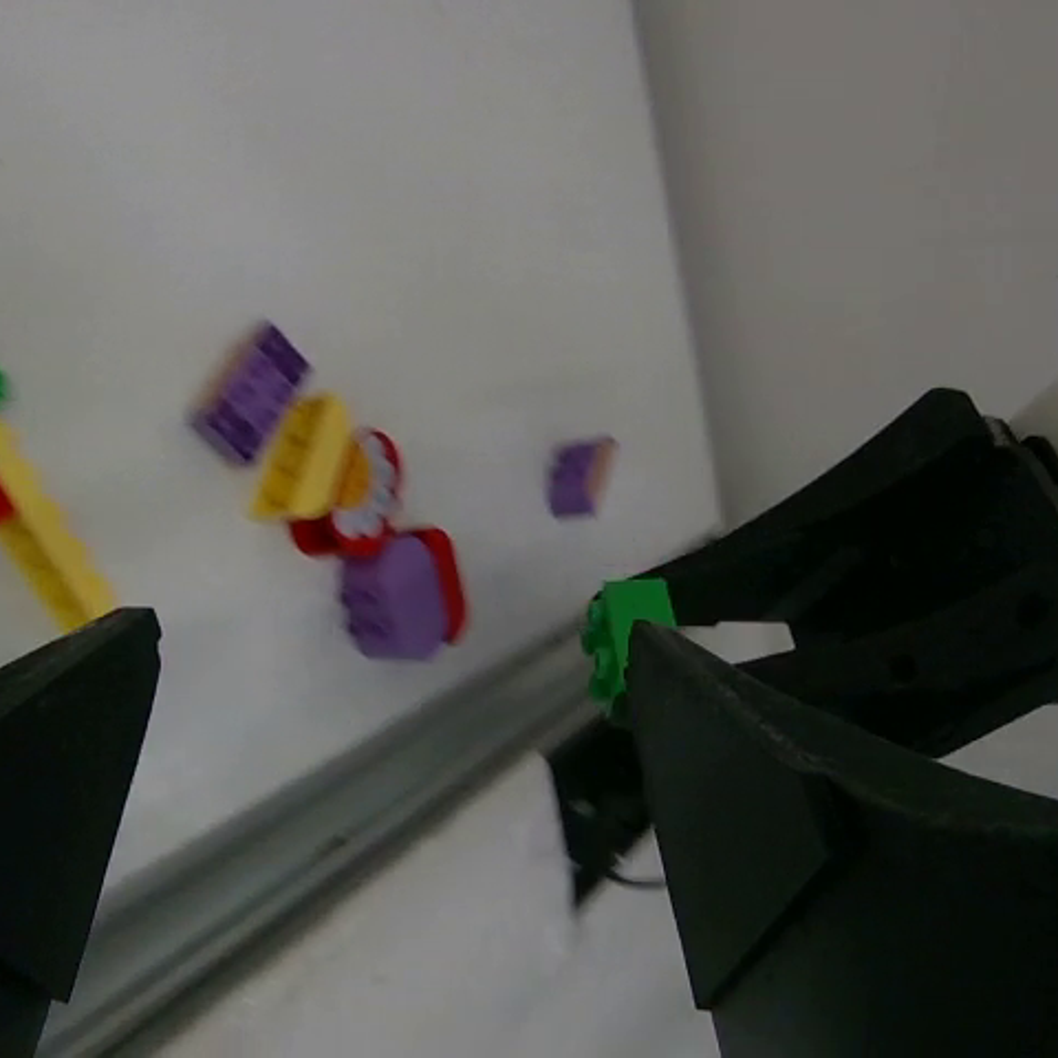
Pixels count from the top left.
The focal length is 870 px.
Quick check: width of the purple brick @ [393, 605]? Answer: ~51 millimeters
